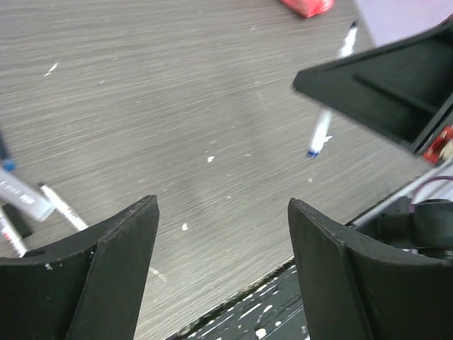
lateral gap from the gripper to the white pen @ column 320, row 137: right 6.5 cm
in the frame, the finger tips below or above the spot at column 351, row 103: below
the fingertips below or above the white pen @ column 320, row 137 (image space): below
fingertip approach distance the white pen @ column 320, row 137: 5.4 cm
